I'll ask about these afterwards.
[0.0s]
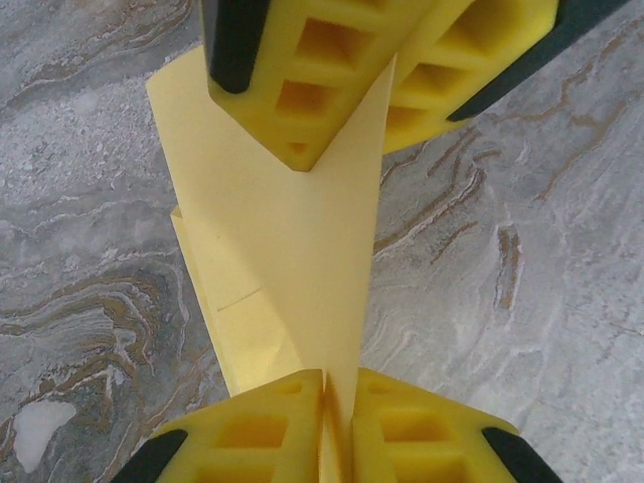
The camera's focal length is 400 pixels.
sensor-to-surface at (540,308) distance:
4.1 inches
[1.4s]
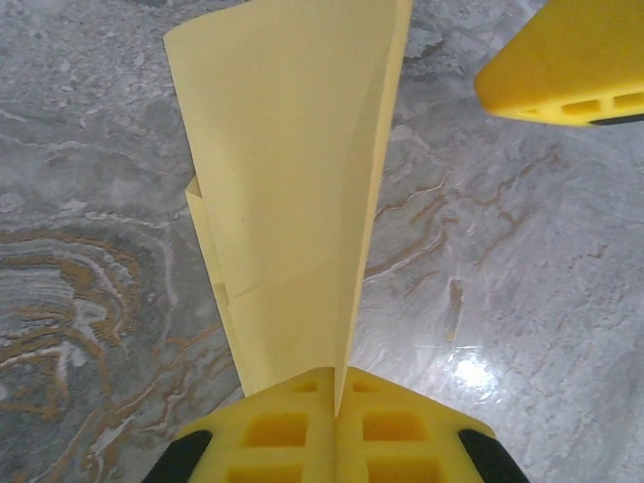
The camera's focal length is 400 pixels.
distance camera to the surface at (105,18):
5.3 inches
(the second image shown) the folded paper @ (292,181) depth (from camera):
5.6 inches
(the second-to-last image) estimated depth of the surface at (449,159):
4.9 inches
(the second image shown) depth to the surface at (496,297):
6.1 inches
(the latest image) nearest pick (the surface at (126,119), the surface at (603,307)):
The surface at (126,119)
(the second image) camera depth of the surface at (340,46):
6.6 inches
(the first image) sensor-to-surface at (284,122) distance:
2.8 inches
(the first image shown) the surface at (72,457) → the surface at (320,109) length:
4.9 inches
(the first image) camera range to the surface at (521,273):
4.3 inches
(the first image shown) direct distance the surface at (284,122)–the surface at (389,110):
0.9 inches
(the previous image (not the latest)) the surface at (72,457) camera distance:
4.6 inches
